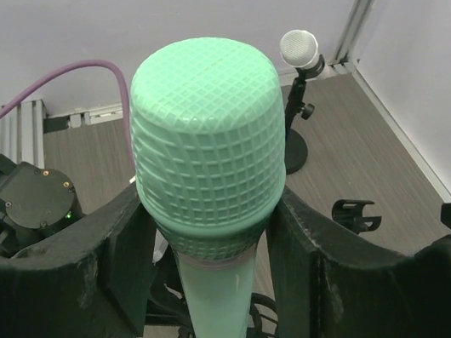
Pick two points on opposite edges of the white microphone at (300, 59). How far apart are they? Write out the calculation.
Actual size ≈ 3.9 cm
Edges: (291, 65), (317, 49)
Size in the image = √((317 - 291)² + (65 - 49)²) = 31 px
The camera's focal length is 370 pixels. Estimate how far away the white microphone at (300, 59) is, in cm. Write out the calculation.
Depth = focal length × actual size / size in the image = 370 × 3.9 / 31 = 46.5 cm
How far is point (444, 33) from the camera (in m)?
0.653
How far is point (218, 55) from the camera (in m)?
0.095
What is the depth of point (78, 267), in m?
0.062
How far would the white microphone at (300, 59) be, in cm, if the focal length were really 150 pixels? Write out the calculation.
Depth = focal length × actual size / size in the image = 150 × 3.9 / 31 = 18.9 cm
